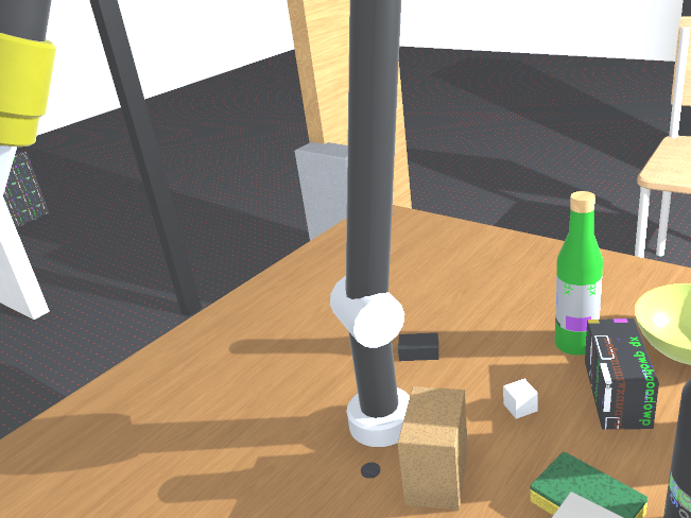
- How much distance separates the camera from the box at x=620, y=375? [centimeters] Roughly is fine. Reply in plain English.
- 77 cm from the camera.
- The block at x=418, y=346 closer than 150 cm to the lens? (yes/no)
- Yes.
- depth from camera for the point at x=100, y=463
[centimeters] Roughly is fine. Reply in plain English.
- That's 87 cm.
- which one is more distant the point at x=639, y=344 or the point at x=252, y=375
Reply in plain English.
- The point at x=252, y=375 is farther.
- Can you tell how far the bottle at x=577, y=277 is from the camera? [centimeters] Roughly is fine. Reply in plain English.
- It's roughly 87 cm from the lens.
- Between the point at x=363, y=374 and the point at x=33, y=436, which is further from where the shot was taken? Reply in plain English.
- The point at x=33, y=436 is more distant.
